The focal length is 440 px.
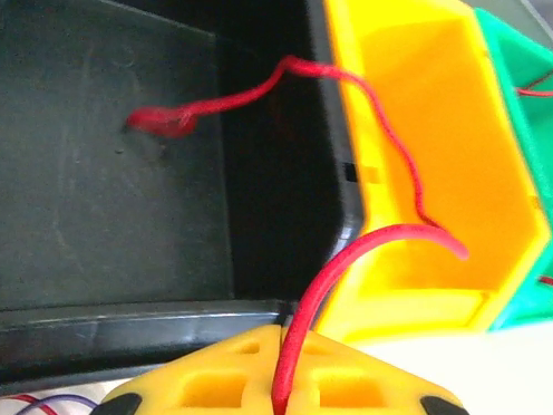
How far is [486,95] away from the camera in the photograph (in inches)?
9.10

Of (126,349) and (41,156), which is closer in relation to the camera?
(126,349)

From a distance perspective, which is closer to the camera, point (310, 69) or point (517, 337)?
point (310, 69)

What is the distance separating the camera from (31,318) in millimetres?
113

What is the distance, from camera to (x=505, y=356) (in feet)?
0.946

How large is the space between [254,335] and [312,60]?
0.356 ft

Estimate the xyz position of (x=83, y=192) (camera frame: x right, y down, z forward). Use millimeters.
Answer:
(-76, -6, 171)

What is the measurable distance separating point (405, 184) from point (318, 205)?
0.134 m

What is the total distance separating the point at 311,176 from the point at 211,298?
7.1 centimetres

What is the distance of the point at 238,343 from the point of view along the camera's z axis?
0.272 feet

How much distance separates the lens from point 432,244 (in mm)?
252

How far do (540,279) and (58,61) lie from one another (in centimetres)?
28.1

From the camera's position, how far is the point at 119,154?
0.606ft

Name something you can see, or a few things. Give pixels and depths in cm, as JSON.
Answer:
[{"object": "green bin", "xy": [524, 141], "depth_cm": 22.4}, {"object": "yellow bin", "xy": [429, 85], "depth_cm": 26.0}, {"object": "black bin", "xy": [95, 196], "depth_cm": 17.3}]

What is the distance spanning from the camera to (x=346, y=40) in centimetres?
16.7

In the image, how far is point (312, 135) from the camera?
15.5 cm

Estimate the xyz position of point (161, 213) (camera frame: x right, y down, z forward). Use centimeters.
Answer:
(-4.9, 0.3, 18.6)

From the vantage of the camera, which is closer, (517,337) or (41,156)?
(41,156)
